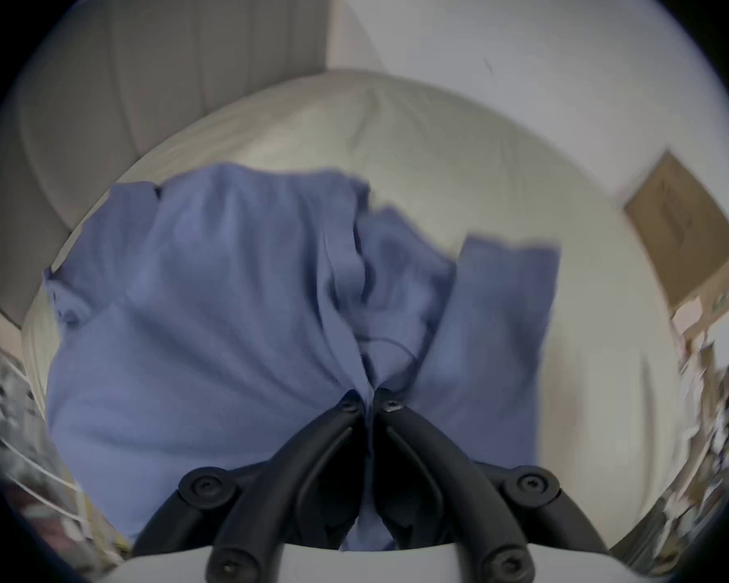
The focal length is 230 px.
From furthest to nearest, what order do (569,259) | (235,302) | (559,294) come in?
1. (569,259)
2. (559,294)
3. (235,302)

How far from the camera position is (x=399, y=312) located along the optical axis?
0.438ft

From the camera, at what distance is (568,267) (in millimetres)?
203

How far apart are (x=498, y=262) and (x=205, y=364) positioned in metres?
0.206

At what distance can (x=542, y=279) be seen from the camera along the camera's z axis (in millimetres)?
150

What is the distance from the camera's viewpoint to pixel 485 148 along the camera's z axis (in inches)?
12.02

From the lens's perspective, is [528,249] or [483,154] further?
[483,154]

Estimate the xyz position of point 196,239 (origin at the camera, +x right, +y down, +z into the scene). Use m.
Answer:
(-0.128, -0.040, 0.145)

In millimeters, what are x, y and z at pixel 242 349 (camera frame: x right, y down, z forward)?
(-71, 33, 120)

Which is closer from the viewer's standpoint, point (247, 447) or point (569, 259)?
point (247, 447)

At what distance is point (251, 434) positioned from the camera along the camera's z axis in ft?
0.325

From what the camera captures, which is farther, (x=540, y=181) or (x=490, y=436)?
(x=540, y=181)

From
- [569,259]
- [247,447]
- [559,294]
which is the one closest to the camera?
[247,447]

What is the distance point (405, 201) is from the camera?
0.183 m

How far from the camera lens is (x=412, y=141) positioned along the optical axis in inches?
9.79

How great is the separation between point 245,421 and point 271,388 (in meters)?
0.025

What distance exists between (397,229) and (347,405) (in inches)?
4.54

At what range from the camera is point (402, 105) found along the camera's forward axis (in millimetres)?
331

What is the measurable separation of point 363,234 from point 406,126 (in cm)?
24.0

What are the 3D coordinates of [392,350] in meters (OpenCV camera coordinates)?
(0.015, 0.032, 0.122)

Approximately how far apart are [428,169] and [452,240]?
101mm

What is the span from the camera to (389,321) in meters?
0.131

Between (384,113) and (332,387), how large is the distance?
0.372 metres
